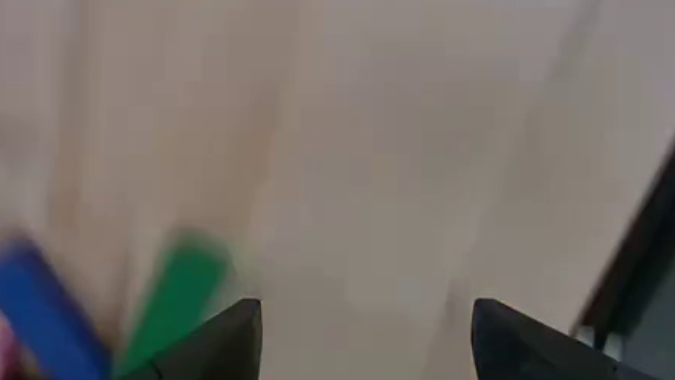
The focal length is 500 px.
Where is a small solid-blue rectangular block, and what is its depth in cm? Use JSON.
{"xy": [51, 324], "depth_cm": 22.6}
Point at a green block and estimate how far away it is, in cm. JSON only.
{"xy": [190, 273], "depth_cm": 21.4}
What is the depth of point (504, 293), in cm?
20.7
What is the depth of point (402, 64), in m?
0.181
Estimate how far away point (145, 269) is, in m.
0.224
